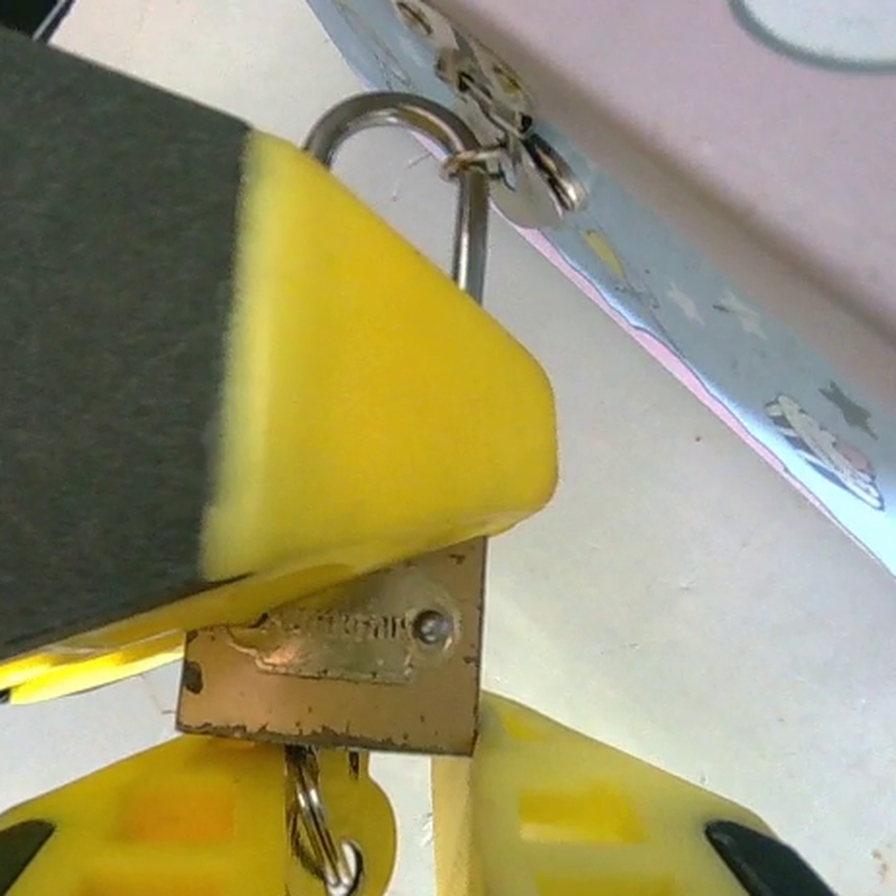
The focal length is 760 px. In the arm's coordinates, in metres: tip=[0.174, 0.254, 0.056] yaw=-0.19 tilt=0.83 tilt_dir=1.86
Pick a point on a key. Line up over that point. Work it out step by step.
Key: at (334, 852)
Where the gripper would land: (377, 737)
Gap right in the picture ~ -0.001 m
Gap up in the picture ~ -0.011 m
Picture right, in the arm's axes = (cos(yaw), sin(yaw)) = (cos(-0.19), sin(-0.19)) = (0.982, -0.189)
Picture up, in the arm's axes = (-sin(yaw), cos(yaw)) = (0.189, 0.982)
Move = gap right * picture right + gap up * picture up = -0.001 * (0.982, -0.189) + (-0.011) * (0.189, 0.982) = (-0.003, -0.011) m
Goal = tip + move = (0.174, 0.254) + (-0.003, -0.011) = (0.171, 0.243) m
Distance to move = sqrt((-0.003)**2 + (-0.011)**2) = 0.011 m
Lined up already (within 0.02 m)? 0.011 < 0.02, so yes
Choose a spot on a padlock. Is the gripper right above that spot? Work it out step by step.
Padlock: at (344, 670)
Where the gripper would land: (377, 737)
Gap right in the picture ~ 0.007 m (measured parallel to the ground, though from here the point appears left of the landing spot)
Gap up in the picture ~ 0.007 m
Picture right, in the arm's axes = (cos(yaw), sin(yaw)) = (cos(-0.19), sin(-0.19)) = (0.982, -0.189)
Picture up, in the arm's axes = (-sin(yaw), cos(yaw)) = (0.189, 0.982)
Move = gap right * picture right + gap up * picture up = 0.007 * (0.982, -0.189) + 0.007 * (0.189, 0.982) = (0.008, 0.006) m
Goal = tip + move = (0.174, 0.254) + (0.008, 0.006) = (0.182, 0.260) m
Distance to move = sqrt(0.008**2 + 0.006**2) = 0.010 m
Lined up (within 0.02 m)? 0.010 < 0.02, so yes
